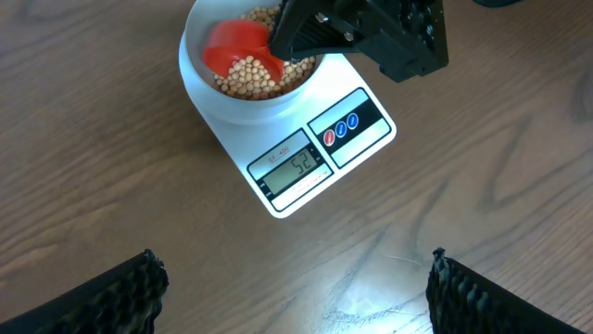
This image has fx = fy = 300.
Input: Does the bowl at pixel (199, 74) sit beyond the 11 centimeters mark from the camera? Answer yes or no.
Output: Yes.
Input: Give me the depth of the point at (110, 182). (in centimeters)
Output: Roughly 31.2 centimeters from the viewpoint.
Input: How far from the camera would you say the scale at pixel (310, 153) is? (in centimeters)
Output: Roughly 29.6 centimeters from the viewpoint.
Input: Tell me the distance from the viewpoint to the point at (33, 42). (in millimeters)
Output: Maybe 337 millimeters.
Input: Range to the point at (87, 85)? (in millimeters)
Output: Its depth is about 328 millimeters.
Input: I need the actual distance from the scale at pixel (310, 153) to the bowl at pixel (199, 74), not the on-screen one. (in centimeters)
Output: Looks like 12.2 centimeters.
